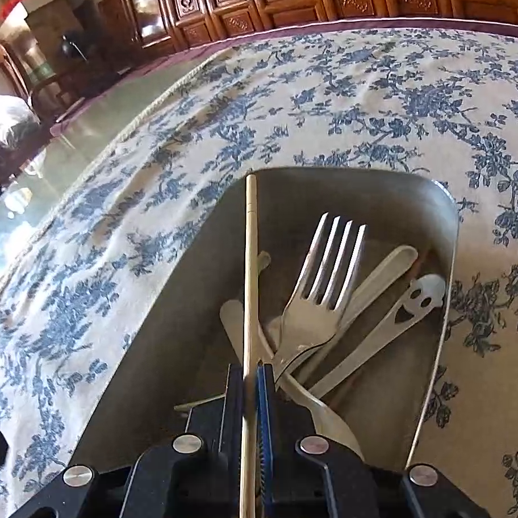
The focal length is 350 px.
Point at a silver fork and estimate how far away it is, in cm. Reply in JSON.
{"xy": [313, 313], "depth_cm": 15.4}
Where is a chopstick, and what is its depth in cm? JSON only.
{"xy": [250, 331], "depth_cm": 13.6}
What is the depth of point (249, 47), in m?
0.545
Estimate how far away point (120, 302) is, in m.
0.249
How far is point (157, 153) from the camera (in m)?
0.364
